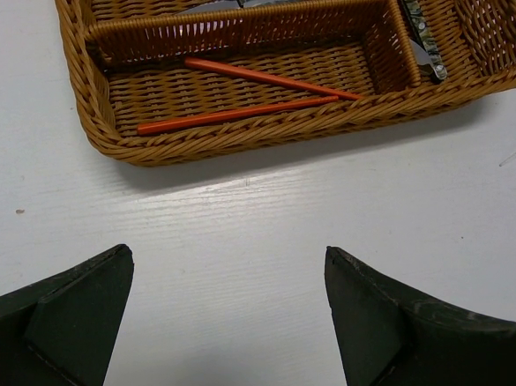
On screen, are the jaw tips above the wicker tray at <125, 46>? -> No.
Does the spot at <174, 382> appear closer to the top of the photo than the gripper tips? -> No.
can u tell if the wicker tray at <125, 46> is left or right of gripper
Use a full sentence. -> With the gripper as reference, the wicker tray at <125, 46> sits to the left.
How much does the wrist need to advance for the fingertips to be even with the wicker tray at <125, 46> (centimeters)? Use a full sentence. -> For the fingertips to be even with the wicker tray at <125, 46>, the arm must advance 20.3 centimeters.
